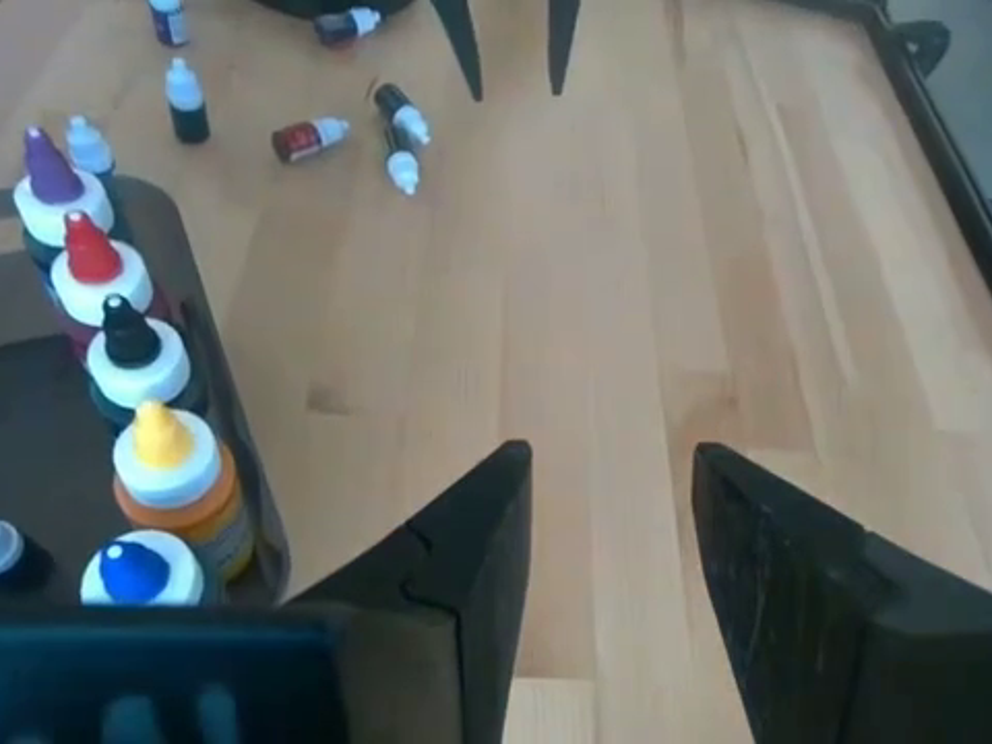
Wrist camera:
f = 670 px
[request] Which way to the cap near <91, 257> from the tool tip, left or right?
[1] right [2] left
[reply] 2
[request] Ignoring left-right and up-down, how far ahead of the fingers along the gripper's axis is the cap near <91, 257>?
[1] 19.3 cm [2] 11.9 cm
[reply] 2
